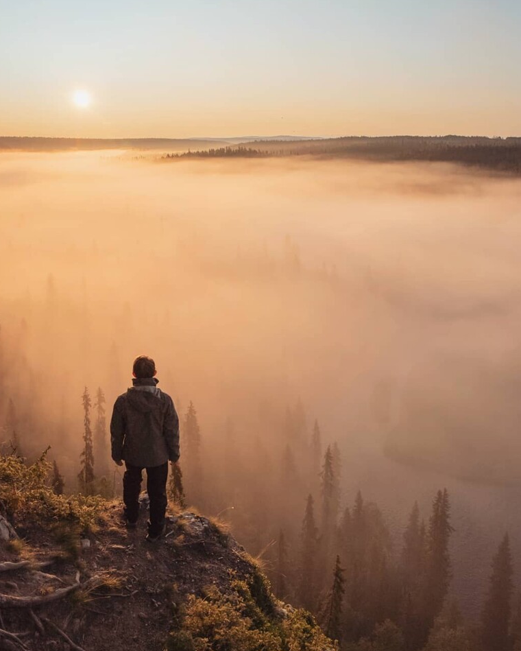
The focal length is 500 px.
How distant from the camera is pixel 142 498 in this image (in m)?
15.7

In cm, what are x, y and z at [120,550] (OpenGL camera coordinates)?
(-358, -579, -1291)

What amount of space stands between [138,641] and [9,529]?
13.7 ft

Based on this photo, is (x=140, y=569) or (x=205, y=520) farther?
(x=205, y=520)

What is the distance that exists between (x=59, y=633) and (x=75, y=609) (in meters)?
0.60

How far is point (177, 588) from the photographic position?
12.4 m

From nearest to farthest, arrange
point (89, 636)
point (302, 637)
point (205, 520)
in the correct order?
point (89, 636)
point (302, 637)
point (205, 520)

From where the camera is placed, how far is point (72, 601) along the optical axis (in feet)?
36.2

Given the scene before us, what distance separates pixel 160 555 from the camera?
13.2 meters

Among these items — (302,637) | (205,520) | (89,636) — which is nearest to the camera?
(89,636)

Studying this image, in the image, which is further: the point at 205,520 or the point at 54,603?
the point at 205,520

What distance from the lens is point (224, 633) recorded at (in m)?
11.4

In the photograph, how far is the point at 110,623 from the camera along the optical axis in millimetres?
11113

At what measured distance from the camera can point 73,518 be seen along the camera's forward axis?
13.3m

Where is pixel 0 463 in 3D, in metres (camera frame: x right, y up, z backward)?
(-7.03, -3.75, -13.56)

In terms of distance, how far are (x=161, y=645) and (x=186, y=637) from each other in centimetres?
56

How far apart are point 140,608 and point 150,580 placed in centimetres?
76

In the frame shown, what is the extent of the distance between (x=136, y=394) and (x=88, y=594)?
454cm

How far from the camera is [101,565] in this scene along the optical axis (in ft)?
40.5

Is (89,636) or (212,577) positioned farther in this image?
(212,577)

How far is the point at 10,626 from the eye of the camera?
1010 centimetres

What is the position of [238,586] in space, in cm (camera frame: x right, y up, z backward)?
(-58, -681, -1313)

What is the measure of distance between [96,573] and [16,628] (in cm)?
212
